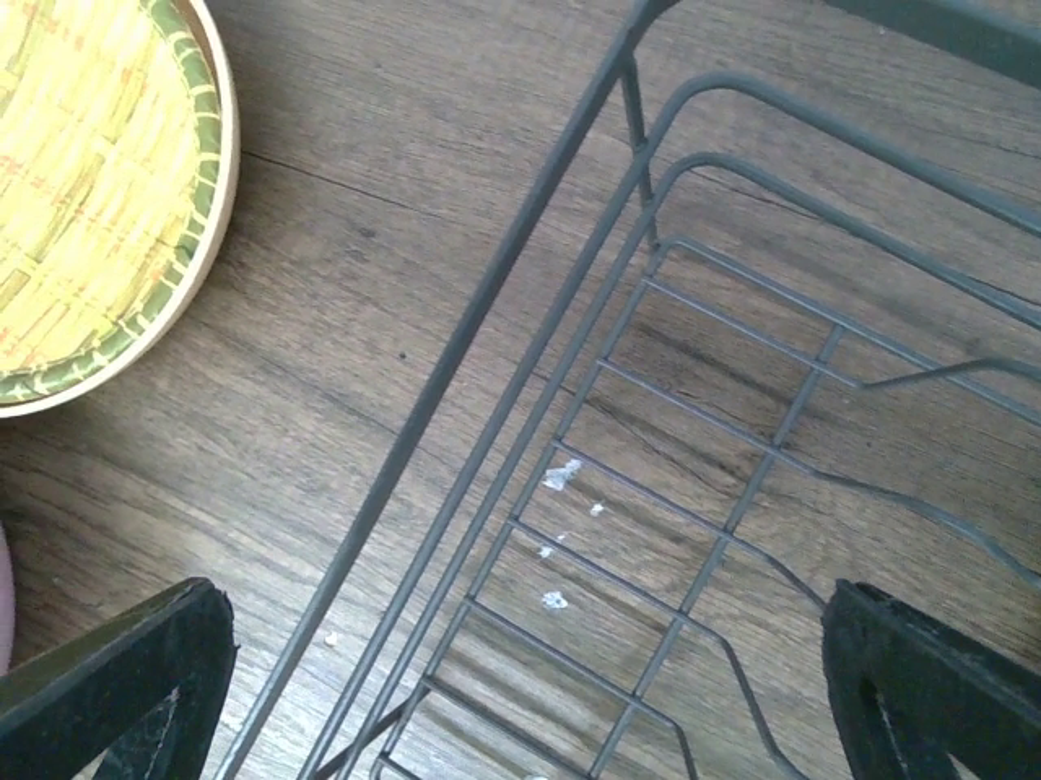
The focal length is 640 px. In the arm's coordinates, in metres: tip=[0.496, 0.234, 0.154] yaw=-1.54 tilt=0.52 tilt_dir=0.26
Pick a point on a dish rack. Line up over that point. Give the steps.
Dish rack: pixel (970, 33)
Where the gripper would land: (574, 512)
Gap right in the picture ≈ 0.072 m
Gap up in the picture ≈ 0.094 m
Picture right, in the arm's axes = (cos(yaw), sin(yaw)) = (cos(-1.54), sin(-1.54)) = (0.031, -1.000)
Picture up, in the arm's axes = (-sin(yaw), cos(yaw)) = (1.000, 0.031)
Move = gap right × picture right + gap up × picture up = 0.072 × (0.031, -1.000) + 0.094 × (1.000, 0.031) = (0.096, -0.069) m
New position = tip + move = (0.496, 0.234) + (0.096, -0.069) = (0.592, 0.165) m
Distance to move = √(0.096² + (-0.069)²) = 0.118 m
Lined up before the move (within 0.02 m)? 0.118 ≥ 0.02, so no
